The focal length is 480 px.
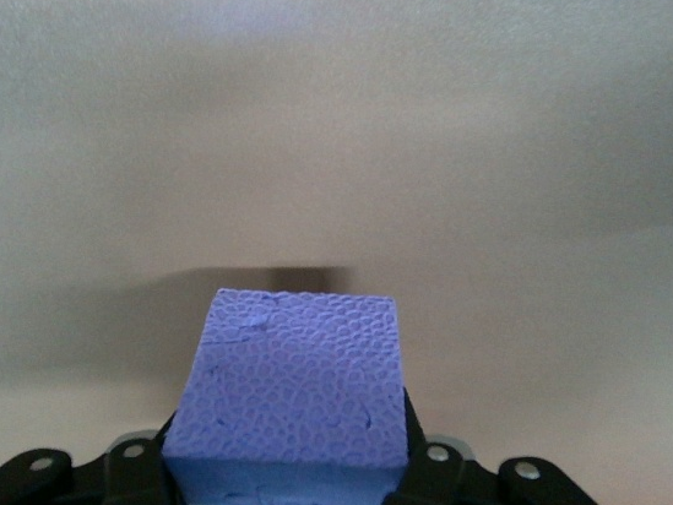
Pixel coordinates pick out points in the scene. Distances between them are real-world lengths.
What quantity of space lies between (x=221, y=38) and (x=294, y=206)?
0.059m

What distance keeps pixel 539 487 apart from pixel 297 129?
4.70 inches

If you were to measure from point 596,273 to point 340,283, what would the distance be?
0.108m

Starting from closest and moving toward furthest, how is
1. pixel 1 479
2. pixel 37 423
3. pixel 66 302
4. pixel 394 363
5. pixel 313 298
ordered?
pixel 1 479
pixel 394 363
pixel 313 298
pixel 66 302
pixel 37 423

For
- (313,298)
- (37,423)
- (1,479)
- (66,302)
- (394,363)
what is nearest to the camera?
(1,479)

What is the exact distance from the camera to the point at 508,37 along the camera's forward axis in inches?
5.86

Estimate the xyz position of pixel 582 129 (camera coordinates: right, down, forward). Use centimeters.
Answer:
(8.7, -4.4, 16.7)

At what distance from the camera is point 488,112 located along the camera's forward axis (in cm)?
16.0

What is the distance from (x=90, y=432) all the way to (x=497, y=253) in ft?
0.630

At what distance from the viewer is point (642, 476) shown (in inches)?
10.80

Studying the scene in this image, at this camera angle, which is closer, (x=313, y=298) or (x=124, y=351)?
(x=313, y=298)

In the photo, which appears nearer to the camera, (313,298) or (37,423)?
(313,298)

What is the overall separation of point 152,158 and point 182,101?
22mm

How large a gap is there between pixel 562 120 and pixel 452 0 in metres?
0.057

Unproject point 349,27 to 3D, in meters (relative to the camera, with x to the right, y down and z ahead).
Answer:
(0.004, -0.068, 0.142)

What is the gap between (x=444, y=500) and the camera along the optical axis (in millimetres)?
91

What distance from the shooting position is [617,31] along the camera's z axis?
0.497 ft

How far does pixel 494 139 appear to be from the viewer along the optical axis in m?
0.165

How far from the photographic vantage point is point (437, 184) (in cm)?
17.0

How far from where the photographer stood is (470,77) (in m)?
0.154

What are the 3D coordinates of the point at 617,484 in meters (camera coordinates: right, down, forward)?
(0.161, 0.133, 0.276)

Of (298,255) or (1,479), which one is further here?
(298,255)

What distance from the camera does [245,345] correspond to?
13.8cm
